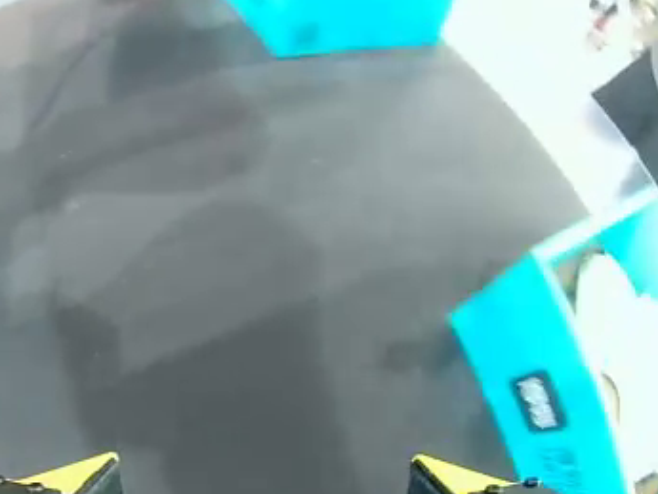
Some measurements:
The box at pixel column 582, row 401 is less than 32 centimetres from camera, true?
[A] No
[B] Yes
[B] Yes
